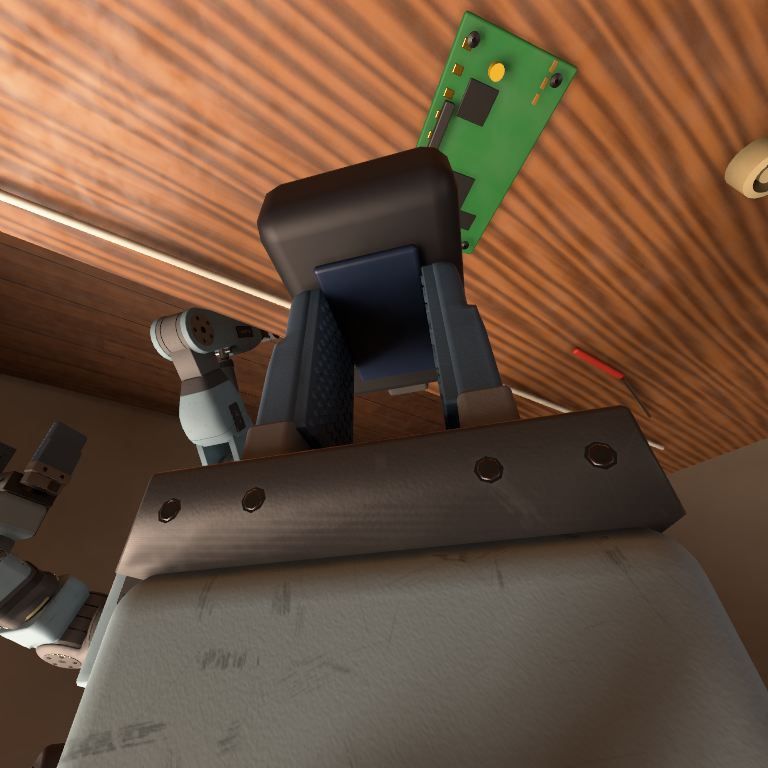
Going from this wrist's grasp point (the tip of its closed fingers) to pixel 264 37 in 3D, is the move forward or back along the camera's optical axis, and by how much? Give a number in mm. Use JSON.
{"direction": "forward", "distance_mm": 216}

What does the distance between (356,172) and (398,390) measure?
0.100 meters

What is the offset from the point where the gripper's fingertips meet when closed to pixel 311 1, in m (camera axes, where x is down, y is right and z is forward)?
(-0.321, -0.065, 0.199)

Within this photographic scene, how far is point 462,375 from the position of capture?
8.2 centimetres

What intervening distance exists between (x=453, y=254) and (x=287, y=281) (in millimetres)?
53

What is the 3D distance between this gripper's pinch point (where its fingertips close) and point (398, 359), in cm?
1.9

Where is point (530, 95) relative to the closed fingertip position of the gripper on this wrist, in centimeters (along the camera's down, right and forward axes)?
(-28.1, 15.4, 25.5)

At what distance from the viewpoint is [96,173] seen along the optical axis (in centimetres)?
43.1

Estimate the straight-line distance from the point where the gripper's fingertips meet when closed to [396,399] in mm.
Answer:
1955

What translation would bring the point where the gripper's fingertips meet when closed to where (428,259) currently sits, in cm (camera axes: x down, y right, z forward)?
(-1.5, 1.4, -1.8)

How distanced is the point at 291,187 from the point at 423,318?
0.187 ft

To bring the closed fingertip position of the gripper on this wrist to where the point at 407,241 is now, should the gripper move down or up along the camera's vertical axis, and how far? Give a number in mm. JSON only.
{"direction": "up", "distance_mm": 19}

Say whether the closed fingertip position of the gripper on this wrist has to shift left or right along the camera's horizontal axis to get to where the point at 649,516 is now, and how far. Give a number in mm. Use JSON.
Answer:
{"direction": "right", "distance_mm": 38}

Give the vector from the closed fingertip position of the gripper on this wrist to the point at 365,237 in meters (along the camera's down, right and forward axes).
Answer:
(-0.019, -0.005, -0.025)

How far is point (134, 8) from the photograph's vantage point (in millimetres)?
328

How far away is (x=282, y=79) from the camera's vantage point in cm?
37.0

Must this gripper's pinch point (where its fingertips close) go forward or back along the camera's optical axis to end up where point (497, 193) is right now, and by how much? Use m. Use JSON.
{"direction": "forward", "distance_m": 0.332}

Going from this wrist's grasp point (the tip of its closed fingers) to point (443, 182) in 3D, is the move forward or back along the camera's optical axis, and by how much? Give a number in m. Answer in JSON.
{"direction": "back", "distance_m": 0.033}

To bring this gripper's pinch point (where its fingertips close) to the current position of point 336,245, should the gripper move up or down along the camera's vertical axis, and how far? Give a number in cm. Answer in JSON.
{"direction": "up", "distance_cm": 1.8}

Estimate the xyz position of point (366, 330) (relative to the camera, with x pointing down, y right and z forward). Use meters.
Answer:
(-0.019, -0.006, 0.129)
